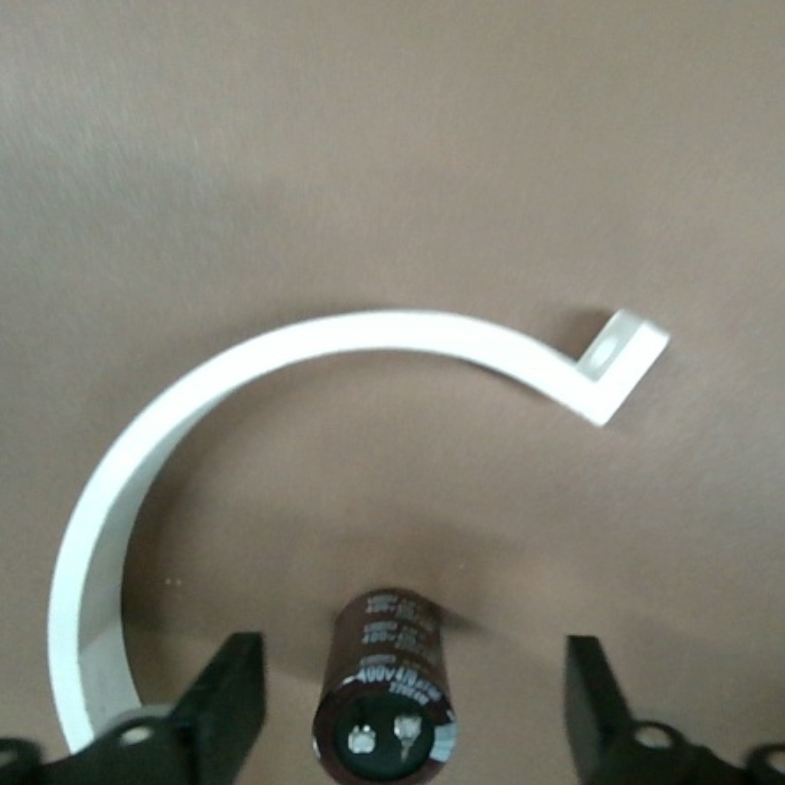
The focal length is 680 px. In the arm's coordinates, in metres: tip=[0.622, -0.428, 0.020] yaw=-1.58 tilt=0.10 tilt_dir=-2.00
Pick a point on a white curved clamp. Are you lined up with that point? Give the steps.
White curved clamp: at (219, 381)
Spot straight below the gripper: (413, 687)
Gap right in the image ≈ -0.040 m
Gap up in the image ≈ 0.075 m
Image right, in the arm's axes = (cos(yaw), sin(yaw)) = (cos(-1.58), sin(-1.58)) = (-0.009, -1.000)
Image up, in the arm's axes = (-sin(yaw), cos(yaw)) = (1.000, -0.009)
Move = gap right × image right + gap up × image up = -0.040 × (-0.009, -1.000) + 0.075 × (1.000, -0.009) = (0.075, 0.039) m
Target = tip + move = (0.622, -0.428) + (0.075, 0.039) = (0.697, -0.389) m
Length of the move = √(0.075² + 0.039²) = 0.085 m
Lined up (within 0.02 m)? 0.085 ≥ 0.02, so no
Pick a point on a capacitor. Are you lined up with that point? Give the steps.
Capacitor: at (388, 690)
Spot straight below the gripper: (413, 687)
Gap right in the image ≈ -0.005 m
Gap up in the image ≈ 0.012 m
Image right, in the arm's axes = (cos(yaw), sin(yaw)) = (cos(-1.58), sin(-1.58)) = (-0.009, -1.000)
Image up, in the arm's axes = (-sin(yaw), cos(yaw)) = (1.000, -0.009)
Move = gap right × image right + gap up × image up = -0.005 × (-0.009, -1.000) + 0.012 × (1.000, -0.009) = (0.012, 0.005) m
Target = tip + move = (0.622, -0.428) + (0.012, 0.005) = (0.634, -0.423) m
Length of the move = √(0.012² + 0.005²) = 0.013 m
Lined up (within 0.02 m)? 0.013 < 0.02, so yes
